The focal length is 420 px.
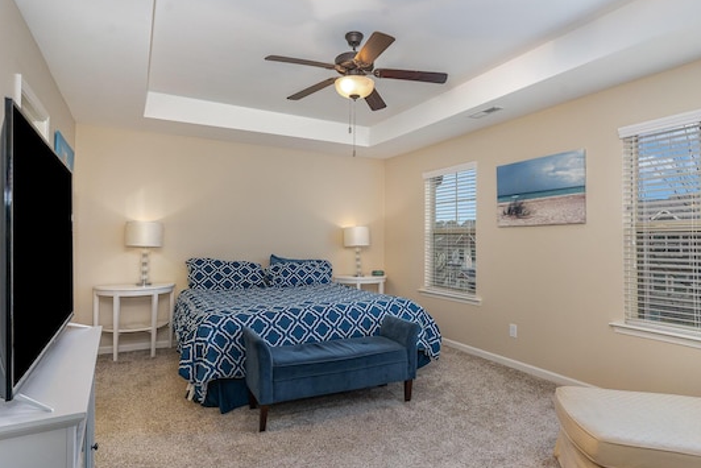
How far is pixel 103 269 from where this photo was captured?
4.50 metres

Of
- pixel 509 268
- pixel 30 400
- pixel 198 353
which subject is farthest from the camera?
pixel 509 268

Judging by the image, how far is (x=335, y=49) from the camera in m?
3.23

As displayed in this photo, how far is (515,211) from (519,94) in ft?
3.57

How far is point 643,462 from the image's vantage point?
62.4 inches

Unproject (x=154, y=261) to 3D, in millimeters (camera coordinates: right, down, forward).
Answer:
(-2136, 310, 4718)

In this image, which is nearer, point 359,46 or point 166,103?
point 359,46

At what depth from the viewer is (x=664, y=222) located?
9.34 feet

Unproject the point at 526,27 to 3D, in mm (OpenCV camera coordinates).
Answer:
(1178, -1377, 2835)

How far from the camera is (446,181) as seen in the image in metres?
4.94

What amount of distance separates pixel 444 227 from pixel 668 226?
7.77ft

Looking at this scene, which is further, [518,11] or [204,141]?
[204,141]

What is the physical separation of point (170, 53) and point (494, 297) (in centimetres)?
354

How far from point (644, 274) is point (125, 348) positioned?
4.85 m

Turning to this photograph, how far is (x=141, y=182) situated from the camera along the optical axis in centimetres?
471

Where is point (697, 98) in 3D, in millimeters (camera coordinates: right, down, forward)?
(2228, -868, 2665)

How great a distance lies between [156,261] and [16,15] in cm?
284

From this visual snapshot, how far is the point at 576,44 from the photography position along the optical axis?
112 inches

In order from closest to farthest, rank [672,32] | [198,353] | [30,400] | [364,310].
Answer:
[30,400]
[672,32]
[198,353]
[364,310]

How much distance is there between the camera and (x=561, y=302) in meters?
3.48

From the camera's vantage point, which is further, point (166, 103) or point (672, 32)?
point (166, 103)

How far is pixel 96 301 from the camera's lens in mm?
4230

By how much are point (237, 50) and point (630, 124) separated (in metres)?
2.93
